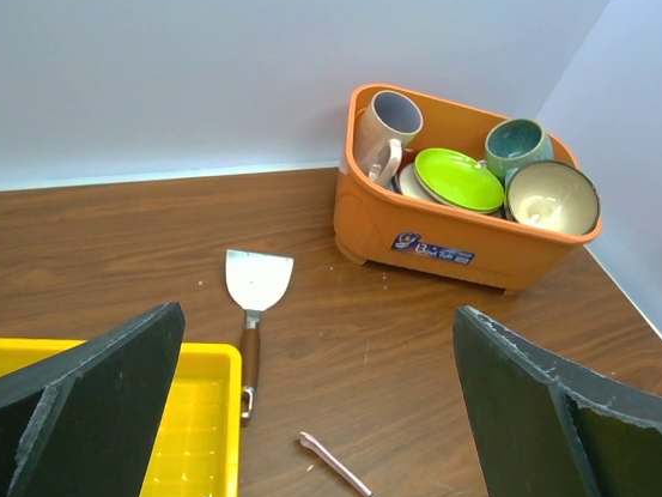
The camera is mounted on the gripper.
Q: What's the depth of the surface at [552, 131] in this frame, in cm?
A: 98
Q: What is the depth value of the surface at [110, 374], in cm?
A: 10
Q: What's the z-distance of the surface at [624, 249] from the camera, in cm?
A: 87
